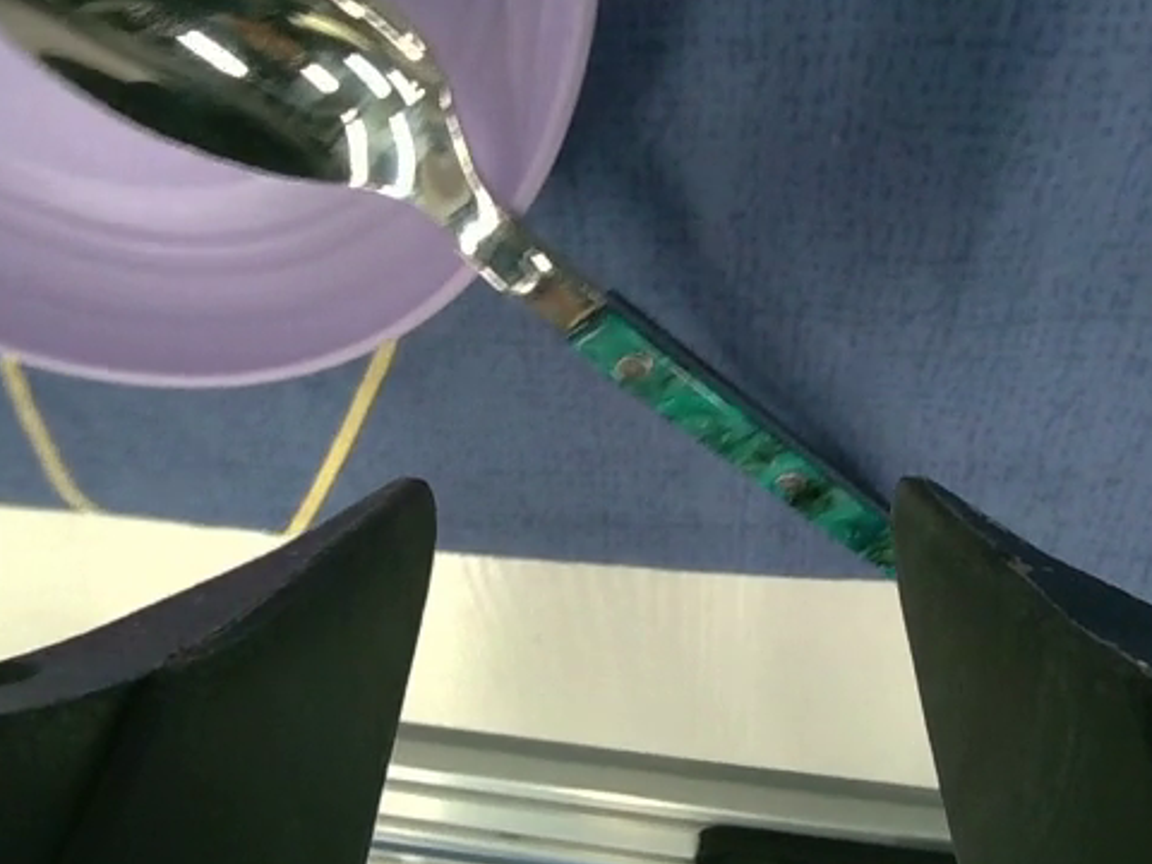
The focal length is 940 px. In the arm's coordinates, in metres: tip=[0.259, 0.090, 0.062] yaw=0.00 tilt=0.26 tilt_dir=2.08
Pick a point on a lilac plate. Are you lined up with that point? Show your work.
Lilac plate: pixel (205, 262)
Going straight down, the gripper lands at: (684, 372)
Offset right in the picture ≈ -0.100 m
Offset up in the picture ≈ 0.006 m
Picture right, in the arm's axes = (cos(yaw), sin(yaw)) = (cos(0.00), sin(0.00)) = (1.000, 0.000)
Picture up, in the arm's axes = (-sin(yaw), cos(yaw)) = (0.000, 1.000)
Move = offset right × picture right + offset up × picture up = -0.100 × (1.000, 0.000) + 0.006 × (0.000, 1.000) = (-0.100, 0.006) m
Target = tip + move = (0.259, 0.090) + (-0.100, 0.006) = (0.159, 0.096) m
Distance to move = √((-0.100)² + 0.006²) = 0.100 m
Lined up (within 0.02 m)? 0.100 ≥ 0.02, so no
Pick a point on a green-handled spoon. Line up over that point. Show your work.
Green-handled spoon: pixel (481, 238)
Going straight down, the gripper lands at: (684, 372)
Offset right in the picture ≈ -0.032 m
Offset up in the picture ≈ 0.030 m
Picture right, in the arm's axes = (cos(yaw), sin(yaw)) = (cos(0.00), sin(0.00)) = (1.000, 0.000)
Picture up, in the arm's axes = (-sin(yaw), cos(yaw)) = (0.000, 1.000)
Move = offset right × picture right + offset up × picture up = -0.032 × (1.000, 0.000) + 0.030 × (0.000, 1.000) = (-0.032, 0.030) m
Target = tip + move = (0.259, 0.090) + (-0.032, 0.030) = (0.227, 0.120) m
Distance to move = √((-0.032)² + 0.030²) = 0.044 m
Lined up before the move (within 0.02 m)? 0.044 ≥ 0.02, so no
